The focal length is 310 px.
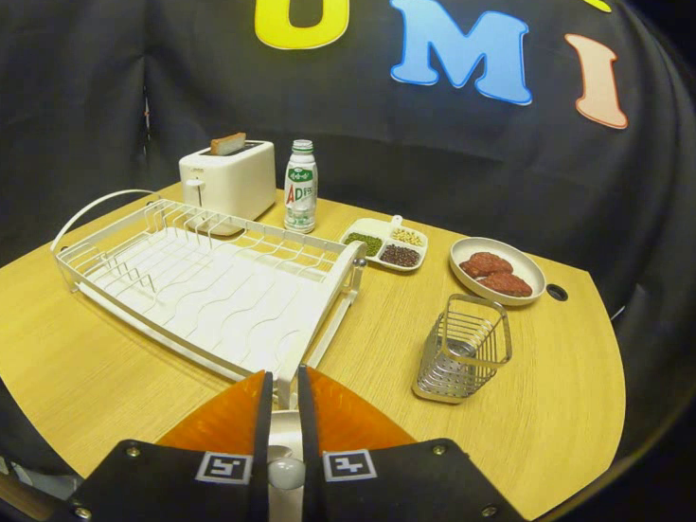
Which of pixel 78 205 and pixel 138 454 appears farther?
pixel 78 205

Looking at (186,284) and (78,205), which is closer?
(186,284)

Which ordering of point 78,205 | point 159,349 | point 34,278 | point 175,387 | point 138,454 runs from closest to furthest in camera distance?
point 138,454 < point 175,387 < point 159,349 < point 34,278 < point 78,205

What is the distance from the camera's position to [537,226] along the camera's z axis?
678 millimetres

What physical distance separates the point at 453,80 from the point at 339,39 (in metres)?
0.287

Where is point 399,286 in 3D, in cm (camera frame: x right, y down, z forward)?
(8.0, 4.5, 47.5)

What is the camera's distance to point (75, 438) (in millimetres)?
150

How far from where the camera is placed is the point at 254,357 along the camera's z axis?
0.306 meters

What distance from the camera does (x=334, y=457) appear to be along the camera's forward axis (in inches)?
2.76

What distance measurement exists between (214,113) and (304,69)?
295mm

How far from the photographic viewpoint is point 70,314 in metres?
0.286

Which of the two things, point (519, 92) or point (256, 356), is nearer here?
point (256, 356)

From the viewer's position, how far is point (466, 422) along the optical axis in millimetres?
262

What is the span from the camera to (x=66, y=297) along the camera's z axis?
1.018ft

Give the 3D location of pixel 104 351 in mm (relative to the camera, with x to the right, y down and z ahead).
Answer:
(-266, 124, 256)

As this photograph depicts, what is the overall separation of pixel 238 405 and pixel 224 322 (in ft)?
0.861

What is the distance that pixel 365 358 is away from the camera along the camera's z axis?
33.5cm

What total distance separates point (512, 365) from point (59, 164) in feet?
3.623

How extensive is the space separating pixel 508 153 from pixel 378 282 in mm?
481

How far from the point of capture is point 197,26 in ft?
1.804

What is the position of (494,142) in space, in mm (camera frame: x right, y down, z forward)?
(352, -300, 611)

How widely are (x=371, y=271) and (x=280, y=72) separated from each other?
0.602m

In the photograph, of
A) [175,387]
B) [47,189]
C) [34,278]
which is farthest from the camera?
[47,189]
